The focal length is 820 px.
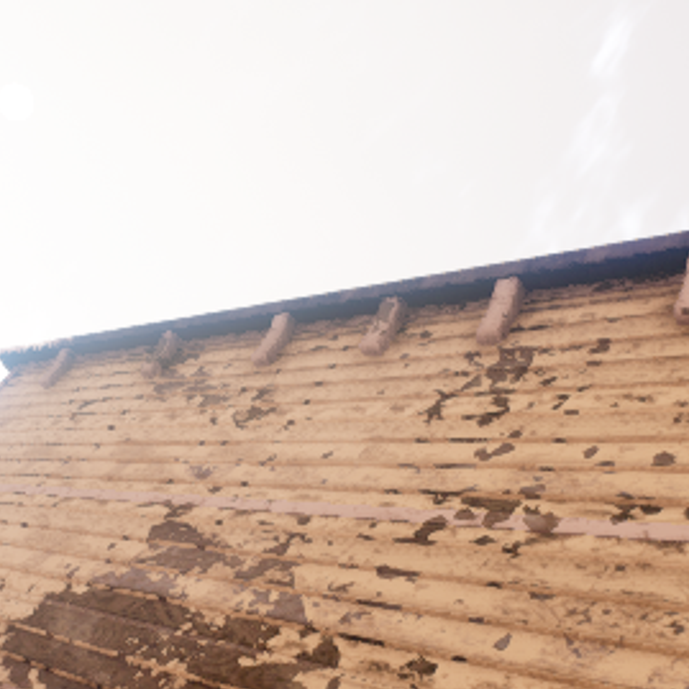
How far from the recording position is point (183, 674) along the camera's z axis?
4.16 meters

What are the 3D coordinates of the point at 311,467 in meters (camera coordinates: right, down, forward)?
(-0.24, 0.82, 5.31)

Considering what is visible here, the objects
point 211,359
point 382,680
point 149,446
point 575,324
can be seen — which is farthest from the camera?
point 211,359

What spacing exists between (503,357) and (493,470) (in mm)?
1064

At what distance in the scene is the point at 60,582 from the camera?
539 cm

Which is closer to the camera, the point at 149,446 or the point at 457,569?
the point at 457,569

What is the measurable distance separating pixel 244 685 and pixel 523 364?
2.57m

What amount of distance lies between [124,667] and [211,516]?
47.0 inches

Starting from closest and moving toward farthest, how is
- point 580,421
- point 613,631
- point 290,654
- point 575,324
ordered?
point 613,631
point 290,654
point 580,421
point 575,324

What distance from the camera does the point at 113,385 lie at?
7.90 metres

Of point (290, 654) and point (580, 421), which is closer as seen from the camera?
point (290, 654)

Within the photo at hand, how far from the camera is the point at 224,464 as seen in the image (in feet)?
19.0

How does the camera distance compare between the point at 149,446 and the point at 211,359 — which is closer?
the point at 149,446

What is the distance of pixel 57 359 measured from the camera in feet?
29.2

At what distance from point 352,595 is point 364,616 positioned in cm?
16

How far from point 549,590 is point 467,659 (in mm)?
483

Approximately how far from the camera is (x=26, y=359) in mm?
9615

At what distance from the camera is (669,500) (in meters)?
3.91

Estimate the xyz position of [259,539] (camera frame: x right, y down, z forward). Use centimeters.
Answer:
(-53, 121, 488)

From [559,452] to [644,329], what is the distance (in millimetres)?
1046

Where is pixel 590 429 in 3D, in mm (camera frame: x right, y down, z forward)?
(1238, 475, 4537)

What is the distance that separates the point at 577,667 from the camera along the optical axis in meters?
3.36

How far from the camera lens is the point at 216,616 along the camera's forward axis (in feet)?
14.6
